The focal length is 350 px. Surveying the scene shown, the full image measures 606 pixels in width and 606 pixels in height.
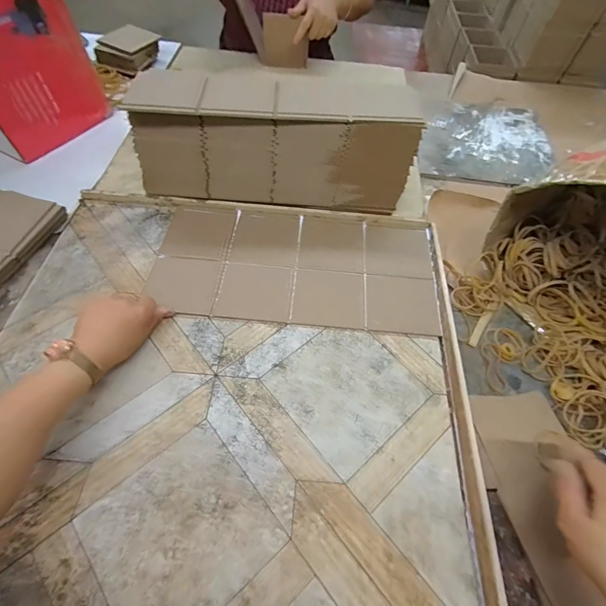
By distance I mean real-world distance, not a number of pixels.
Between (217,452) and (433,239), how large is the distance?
0.46 m

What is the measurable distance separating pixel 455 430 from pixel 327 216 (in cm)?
39.2

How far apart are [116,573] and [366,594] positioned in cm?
24.1

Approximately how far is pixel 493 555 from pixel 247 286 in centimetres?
43.0

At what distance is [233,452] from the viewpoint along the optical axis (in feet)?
1.30

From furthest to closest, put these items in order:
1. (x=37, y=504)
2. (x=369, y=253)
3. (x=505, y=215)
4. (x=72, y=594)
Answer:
1. (x=369, y=253)
2. (x=505, y=215)
3. (x=37, y=504)
4. (x=72, y=594)

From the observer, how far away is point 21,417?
1.084 feet

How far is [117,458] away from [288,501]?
0.647 ft

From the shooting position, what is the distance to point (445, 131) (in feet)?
2.55

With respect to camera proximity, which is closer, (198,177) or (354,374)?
(354,374)

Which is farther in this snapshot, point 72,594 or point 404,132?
point 404,132

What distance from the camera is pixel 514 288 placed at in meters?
0.52

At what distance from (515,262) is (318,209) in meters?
0.32

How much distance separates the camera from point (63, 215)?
582 millimetres

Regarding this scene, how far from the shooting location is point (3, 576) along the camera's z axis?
327mm

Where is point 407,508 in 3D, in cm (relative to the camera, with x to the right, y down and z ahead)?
(11.4, 22.4, 37.0)

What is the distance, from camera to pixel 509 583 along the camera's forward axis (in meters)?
0.34

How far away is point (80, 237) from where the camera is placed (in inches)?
22.78

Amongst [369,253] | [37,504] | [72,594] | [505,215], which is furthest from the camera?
[369,253]

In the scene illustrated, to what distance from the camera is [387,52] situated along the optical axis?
1.47 meters

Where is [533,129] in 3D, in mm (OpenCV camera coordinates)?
(529, -398, 788)

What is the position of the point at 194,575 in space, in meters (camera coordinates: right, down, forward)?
(-0.105, 0.263, 0.331)

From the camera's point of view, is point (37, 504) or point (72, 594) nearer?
point (72, 594)
